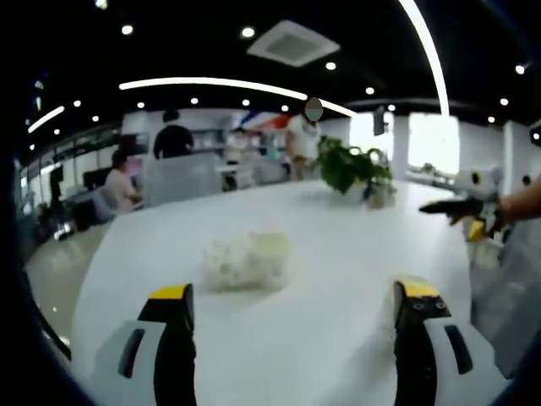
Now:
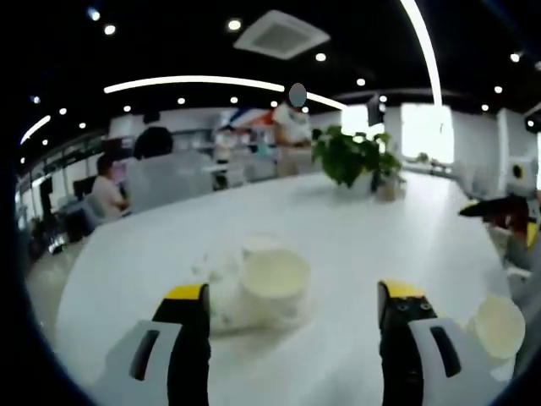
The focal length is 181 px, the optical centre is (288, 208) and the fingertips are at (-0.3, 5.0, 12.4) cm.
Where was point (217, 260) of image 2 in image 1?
[224, 251]
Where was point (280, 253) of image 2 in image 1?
[280, 247]
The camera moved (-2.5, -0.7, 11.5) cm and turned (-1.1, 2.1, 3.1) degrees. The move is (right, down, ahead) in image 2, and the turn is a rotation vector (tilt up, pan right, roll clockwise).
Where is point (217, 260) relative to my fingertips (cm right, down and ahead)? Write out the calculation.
Match in image 1: (224, 251)
Lens distortion: too large to triangulate
Depth ≈ 23.4 cm
Right of the camera ≈ -10.1 cm
Down from the camera ≈ 7.5 cm
Offset = (right, down, depth) - fingertips = (-10.1, 7.5, 23.4) - (-0.3, 5.0, 12.4) = (-9.8, 2.5, 11.0) cm
Between the fingers? no
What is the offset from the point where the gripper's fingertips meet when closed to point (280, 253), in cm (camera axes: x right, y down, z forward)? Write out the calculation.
Match in image 1: (280, 247)
Lens distortion: small
With the camera's turn undone = (280, 247) rotated by (1.1, -2.1, -3.1) degrees = (275, 244)
Disparity in y = 244 - 253 = -9 px, too small to triangulate
Depth ≈ 20.9 cm
Right of the camera ≈ -1.0 cm
Down from the camera ≈ 5.4 cm
Offset = (right, down, depth) - fingertips = (-1.0, 5.4, 20.9) - (-0.3, 5.0, 12.4) = (-0.7, 0.4, 8.5) cm
Between the fingers? no
